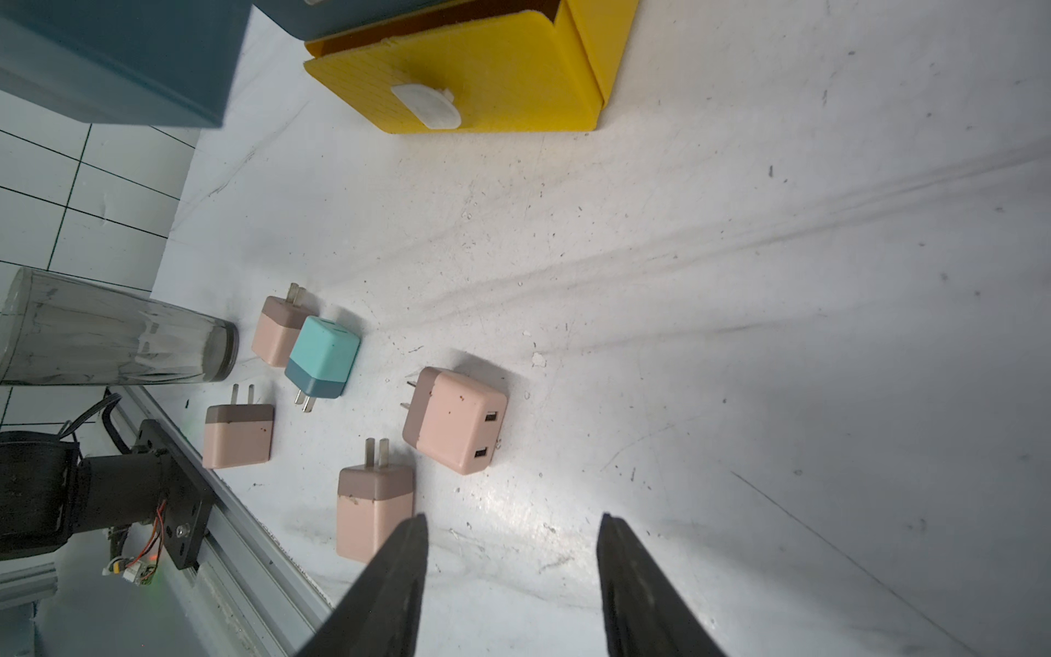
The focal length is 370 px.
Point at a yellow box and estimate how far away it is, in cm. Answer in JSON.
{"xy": [523, 60], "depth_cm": 16.3}
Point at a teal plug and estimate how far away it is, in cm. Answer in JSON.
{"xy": [326, 345], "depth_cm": 25.5}
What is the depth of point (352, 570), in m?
0.239
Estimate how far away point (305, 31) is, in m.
0.204
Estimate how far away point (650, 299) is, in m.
0.171
